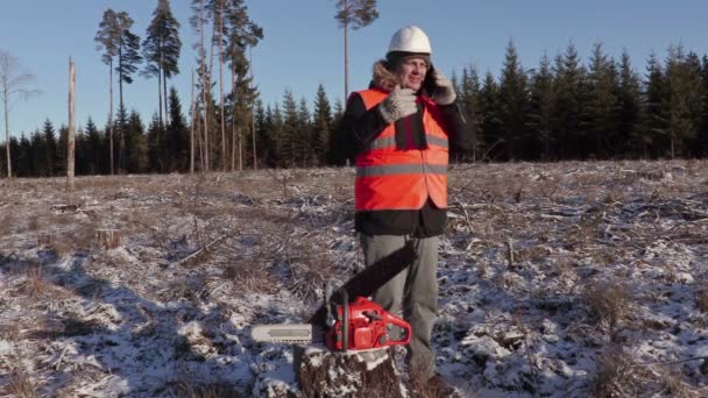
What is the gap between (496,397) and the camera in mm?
2973

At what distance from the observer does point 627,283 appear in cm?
399

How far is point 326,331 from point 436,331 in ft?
5.12

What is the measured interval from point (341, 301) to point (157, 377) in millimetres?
1834

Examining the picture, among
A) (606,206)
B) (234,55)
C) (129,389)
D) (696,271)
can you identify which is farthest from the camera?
(234,55)

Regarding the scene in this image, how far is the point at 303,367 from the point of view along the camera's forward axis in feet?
8.48

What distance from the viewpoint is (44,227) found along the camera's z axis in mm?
8359

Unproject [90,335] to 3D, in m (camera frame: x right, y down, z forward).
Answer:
(-2.22, 1.15, 4.11)

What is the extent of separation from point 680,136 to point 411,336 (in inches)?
1383

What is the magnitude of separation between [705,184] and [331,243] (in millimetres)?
6323

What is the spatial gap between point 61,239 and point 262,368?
17.7ft

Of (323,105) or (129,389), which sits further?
(323,105)

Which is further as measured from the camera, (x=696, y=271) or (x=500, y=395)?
(x=696, y=271)

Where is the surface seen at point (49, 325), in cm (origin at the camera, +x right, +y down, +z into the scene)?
(-267, 111, 428)

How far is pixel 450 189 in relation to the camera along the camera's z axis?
782 cm

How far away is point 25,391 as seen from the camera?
10.1 ft

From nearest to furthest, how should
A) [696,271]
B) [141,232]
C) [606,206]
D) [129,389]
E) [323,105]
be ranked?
[129,389], [696,271], [606,206], [141,232], [323,105]

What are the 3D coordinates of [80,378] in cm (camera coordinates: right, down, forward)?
(-189, 125, 338)

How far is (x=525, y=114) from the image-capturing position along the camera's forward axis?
115ft

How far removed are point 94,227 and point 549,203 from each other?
6862 millimetres

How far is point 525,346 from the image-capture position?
3.37 meters

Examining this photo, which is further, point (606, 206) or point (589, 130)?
point (589, 130)

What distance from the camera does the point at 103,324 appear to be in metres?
4.32
